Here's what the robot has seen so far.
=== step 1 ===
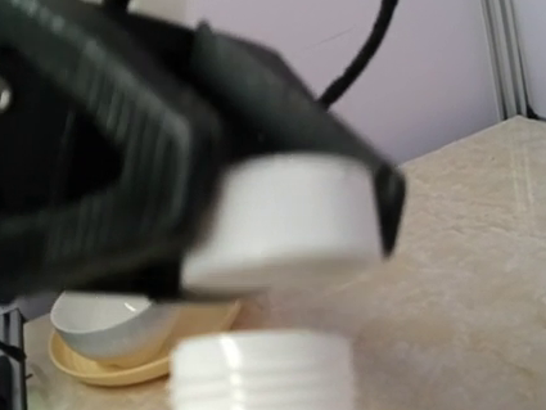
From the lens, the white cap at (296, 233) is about 81 mm away.
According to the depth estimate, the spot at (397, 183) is 101 mm from the camera.
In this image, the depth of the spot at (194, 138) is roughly 81 mm.
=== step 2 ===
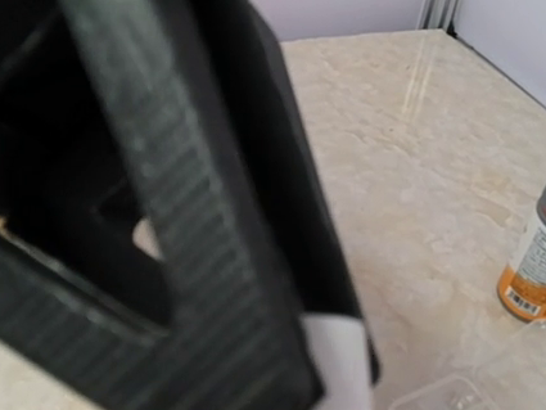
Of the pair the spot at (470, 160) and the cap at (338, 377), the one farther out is the spot at (470, 160).
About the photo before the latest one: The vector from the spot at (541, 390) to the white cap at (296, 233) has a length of 405 mm.
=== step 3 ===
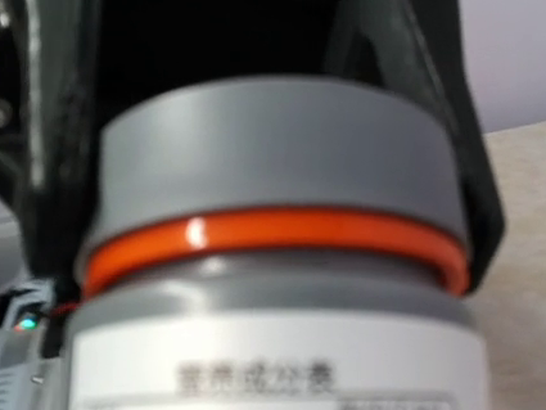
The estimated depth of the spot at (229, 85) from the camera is 67 mm.
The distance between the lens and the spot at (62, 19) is 83 mm.
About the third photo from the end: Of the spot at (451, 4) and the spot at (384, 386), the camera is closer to the spot at (384, 386).
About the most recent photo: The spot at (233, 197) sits 62 mm from the camera.
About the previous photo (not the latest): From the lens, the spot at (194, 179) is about 65 mm away.
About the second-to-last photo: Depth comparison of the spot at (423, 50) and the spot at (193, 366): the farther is the spot at (423, 50).
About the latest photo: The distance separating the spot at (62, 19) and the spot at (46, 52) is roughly 7 mm.
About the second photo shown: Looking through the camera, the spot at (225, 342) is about 64 mm away.
